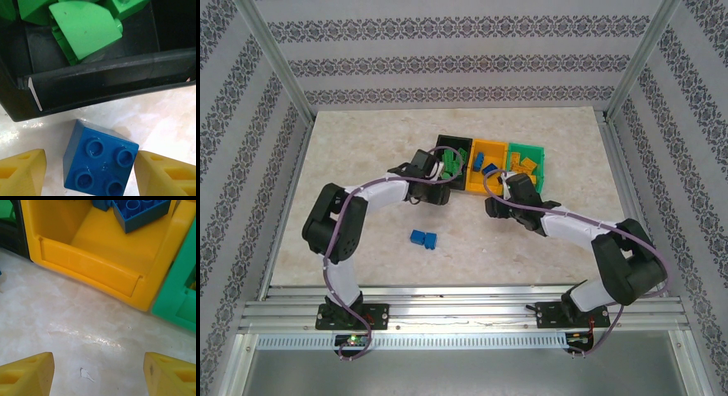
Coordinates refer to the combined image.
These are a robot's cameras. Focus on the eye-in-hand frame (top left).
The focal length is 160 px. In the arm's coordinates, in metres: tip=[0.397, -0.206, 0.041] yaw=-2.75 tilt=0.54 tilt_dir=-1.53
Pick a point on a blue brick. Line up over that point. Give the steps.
Blue brick: pixel (100, 161)
Where the gripper would land: (90, 157)
Gap right in the image ~ 0.002 m
Gap up in the image ~ 0.002 m
Image right, in the arm's axes = (cos(yaw), sin(yaw)) = (cos(-2.75), sin(-2.75)) = (-0.924, -0.382)
Image up, in the arm's axes = (-sin(yaw), cos(yaw)) = (0.382, -0.924)
Move = gap right * image right + gap up * image up = 0.002 * (-0.924, -0.382) + 0.002 * (0.382, -0.924) = (-0.001, -0.003) m
Goal = tip + move = (0.397, -0.206) + (-0.001, -0.003) = (0.396, -0.209) m
Distance to move = sqrt((-0.001)**2 + (-0.003)**2) = 0.003 m
Already lined up (within 0.02 m)? 0.003 < 0.02, so yes
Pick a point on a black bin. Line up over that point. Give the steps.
Black bin: pixel (116, 81)
Where the gripper would land: (90, 157)
Gap right in the image ~ 0.011 m
Gap up in the image ~ 0.043 m
Image right, in the arm's axes = (cos(yaw), sin(yaw)) = (cos(-2.75), sin(-2.75)) = (-0.924, -0.382)
Image up, in the arm's axes = (-sin(yaw), cos(yaw)) = (0.382, -0.924)
Move = gap right * image right + gap up * image up = 0.011 * (-0.924, -0.382) + 0.043 * (0.382, -0.924) = (0.006, -0.044) m
Goal = tip + move = (0.397, -0.206) + (0.006, -0.044) = (0.403, -0.250) m
Distance to move = sqrt(0.006**2 + (-0.044)**2) = 0.044 m
Already lined up (within 0.02 m)? 0.044 >= 0.02, so no
